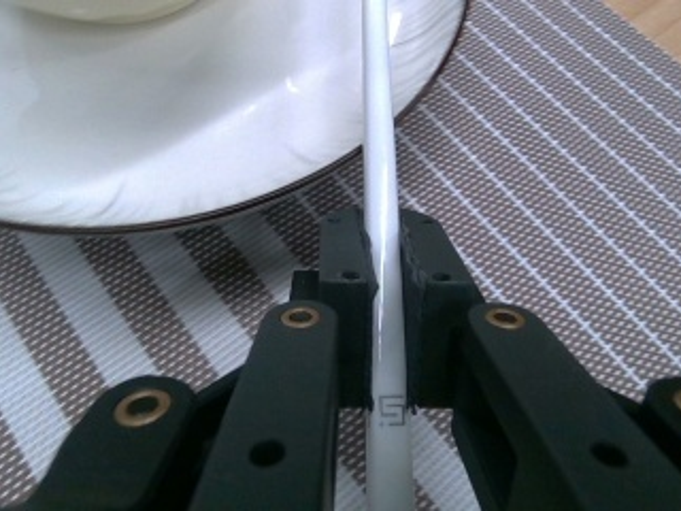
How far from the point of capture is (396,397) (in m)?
0.09

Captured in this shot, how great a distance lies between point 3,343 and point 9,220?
0.135 ft

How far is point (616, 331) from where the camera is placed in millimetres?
124

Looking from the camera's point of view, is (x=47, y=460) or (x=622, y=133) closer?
(x=47, y=460)

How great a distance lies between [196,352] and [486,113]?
114 mm

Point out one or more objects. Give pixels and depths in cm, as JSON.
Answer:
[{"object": "thin white stick", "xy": [379, 160], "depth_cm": 10.5}, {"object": "white plate", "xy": [216, 128], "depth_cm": 13.5}]

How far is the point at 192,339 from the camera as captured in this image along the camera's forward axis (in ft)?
0.39

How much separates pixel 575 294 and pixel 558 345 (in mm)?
68

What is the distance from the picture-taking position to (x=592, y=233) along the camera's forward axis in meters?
0.14

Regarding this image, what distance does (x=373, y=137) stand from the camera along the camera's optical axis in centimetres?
10.7

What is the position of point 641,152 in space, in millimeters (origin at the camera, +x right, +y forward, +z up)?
(97, 146, 33)

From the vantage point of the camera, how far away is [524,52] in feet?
0.52

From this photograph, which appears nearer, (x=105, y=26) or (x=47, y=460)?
(x=47, y=460)

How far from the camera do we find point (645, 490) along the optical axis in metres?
0.04

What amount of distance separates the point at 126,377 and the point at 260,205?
0.06 m

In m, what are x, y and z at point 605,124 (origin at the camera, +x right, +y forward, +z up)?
(0.087, 0.149, 0.043)

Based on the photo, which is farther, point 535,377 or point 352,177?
point 352,177

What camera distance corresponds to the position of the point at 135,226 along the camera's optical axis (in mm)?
93
